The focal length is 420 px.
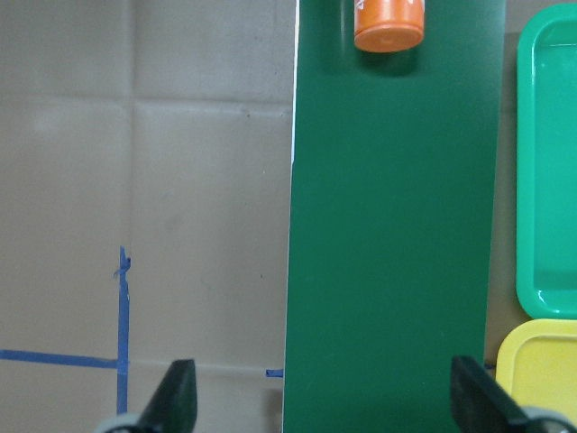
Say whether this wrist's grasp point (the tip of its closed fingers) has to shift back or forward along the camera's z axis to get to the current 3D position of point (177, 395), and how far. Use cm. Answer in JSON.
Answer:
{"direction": "back", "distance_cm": 3.8}

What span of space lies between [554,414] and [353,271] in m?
0.243

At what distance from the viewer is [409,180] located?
304mm

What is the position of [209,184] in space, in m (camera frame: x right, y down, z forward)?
(-0.078, -0.027, 0.384)

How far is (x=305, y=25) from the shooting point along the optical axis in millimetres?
300

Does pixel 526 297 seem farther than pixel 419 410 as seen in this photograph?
Yes

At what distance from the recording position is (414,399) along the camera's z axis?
0.315 metres

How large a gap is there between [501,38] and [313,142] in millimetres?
152

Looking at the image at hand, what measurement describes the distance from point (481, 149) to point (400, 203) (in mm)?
69

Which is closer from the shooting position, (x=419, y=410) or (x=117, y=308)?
(x=419, y=410)

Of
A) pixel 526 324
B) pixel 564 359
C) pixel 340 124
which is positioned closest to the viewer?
pixel 340 124

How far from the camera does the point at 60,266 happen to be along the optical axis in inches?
15.61

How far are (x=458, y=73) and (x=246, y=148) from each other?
0.607ft

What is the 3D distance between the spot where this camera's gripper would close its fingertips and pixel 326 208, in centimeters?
16.2

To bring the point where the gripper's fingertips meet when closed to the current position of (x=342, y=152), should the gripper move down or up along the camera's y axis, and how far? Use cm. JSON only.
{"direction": "up", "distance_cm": 10.4}

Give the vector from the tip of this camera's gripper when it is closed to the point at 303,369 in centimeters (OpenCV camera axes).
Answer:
(-0.4, 5.8, 15.6)

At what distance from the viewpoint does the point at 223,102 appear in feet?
1.242

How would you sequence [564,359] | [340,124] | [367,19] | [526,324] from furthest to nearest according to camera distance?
[564,359] → [526,324] → [340,124] → [367,19]

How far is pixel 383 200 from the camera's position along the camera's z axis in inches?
12.05

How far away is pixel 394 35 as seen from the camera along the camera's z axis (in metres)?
0.274

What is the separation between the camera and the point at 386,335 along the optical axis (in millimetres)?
312

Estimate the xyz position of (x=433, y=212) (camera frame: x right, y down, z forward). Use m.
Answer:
(0.102, -0.001, 0.305)

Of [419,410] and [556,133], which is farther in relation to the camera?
[556,133]

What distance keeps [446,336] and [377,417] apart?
0.081m

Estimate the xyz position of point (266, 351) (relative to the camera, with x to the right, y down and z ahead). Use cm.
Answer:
(-2.6, 12.9, 39.0)

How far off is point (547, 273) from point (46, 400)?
48.7cm

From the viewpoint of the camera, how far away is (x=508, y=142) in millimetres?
366
